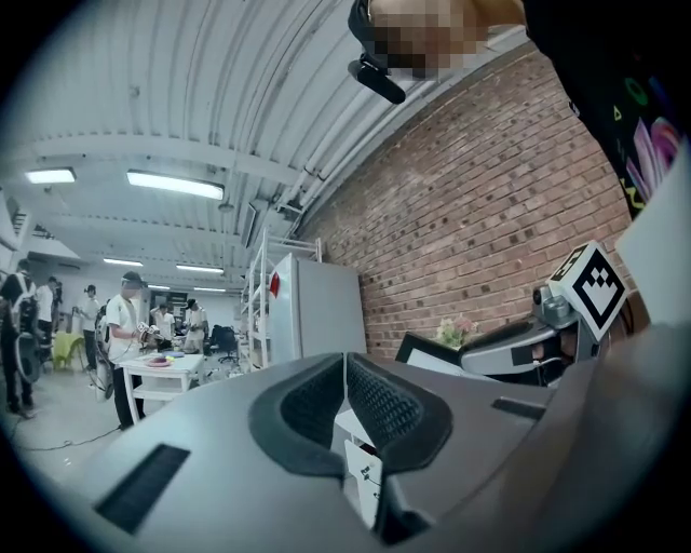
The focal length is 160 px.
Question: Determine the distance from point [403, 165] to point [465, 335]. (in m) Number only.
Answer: 1.26

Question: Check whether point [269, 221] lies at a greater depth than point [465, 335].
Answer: yep

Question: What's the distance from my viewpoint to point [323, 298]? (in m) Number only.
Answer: 1.06

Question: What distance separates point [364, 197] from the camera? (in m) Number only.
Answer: 1.48

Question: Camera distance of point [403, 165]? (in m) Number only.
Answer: 1.13

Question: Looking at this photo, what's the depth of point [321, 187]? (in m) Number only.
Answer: 1.78

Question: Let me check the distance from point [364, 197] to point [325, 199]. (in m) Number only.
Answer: 0.85

